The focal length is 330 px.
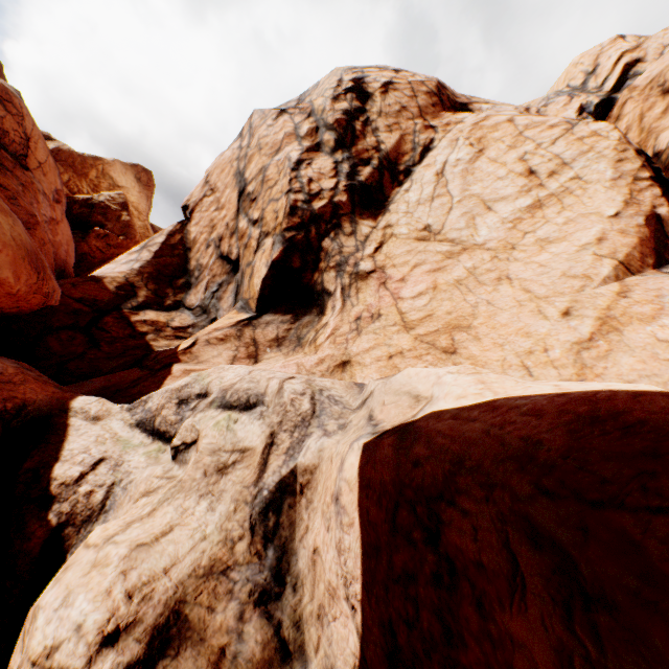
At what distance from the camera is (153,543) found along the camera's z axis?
3367mm

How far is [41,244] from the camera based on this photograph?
740 inches

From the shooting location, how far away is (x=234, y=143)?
22172 millimetres

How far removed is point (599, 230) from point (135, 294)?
20.4 metres

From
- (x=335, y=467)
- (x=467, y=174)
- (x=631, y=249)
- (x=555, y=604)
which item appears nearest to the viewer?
(x=555, y=604)

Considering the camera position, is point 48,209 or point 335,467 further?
point 48,209

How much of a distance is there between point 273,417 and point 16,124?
104ft

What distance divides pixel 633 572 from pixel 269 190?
1782 cm

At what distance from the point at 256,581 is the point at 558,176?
51.7 feet

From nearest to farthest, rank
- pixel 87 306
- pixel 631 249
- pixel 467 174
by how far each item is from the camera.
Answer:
pixel 631 249 < pixel 467 174 < pixel 87 306

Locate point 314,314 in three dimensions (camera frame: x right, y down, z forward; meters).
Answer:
(-0.87, -0.87, 14.24)

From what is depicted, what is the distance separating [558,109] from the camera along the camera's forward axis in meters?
17.2

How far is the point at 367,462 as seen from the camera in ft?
8.21

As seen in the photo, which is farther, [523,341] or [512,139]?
[512,139]

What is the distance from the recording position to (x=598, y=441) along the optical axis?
1440 millimetres

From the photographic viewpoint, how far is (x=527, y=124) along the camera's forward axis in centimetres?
1498

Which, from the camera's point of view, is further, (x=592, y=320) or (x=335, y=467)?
(x=592, y=320)

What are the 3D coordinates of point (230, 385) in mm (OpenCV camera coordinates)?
(-1811, 883, 5824)

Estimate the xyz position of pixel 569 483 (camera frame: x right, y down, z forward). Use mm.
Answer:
(909, 577, 1296)

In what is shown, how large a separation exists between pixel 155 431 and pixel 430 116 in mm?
19552

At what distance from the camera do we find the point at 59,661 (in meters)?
2.64

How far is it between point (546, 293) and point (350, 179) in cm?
1019

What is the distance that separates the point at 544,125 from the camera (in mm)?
14570
